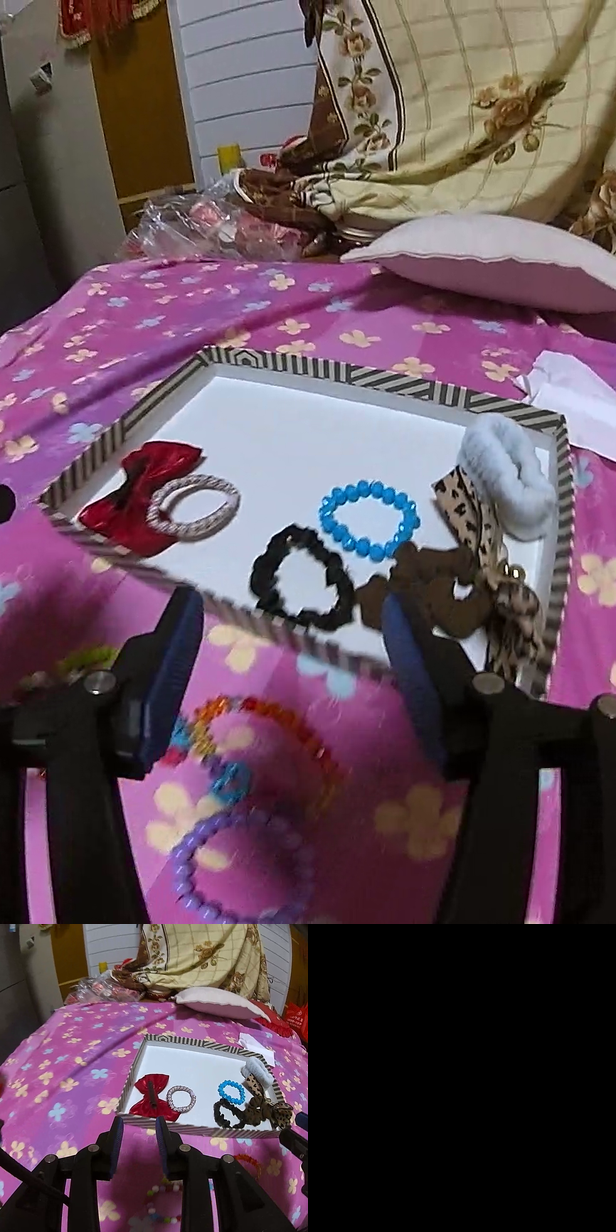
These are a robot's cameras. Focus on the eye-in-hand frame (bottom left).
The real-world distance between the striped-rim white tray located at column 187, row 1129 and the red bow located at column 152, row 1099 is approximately 7.6 centimetres.
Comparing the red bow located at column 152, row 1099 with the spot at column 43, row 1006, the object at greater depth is the spot at column 43, row 1006.
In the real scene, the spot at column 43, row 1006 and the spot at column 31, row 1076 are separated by 140.2 centimetres, point to point.
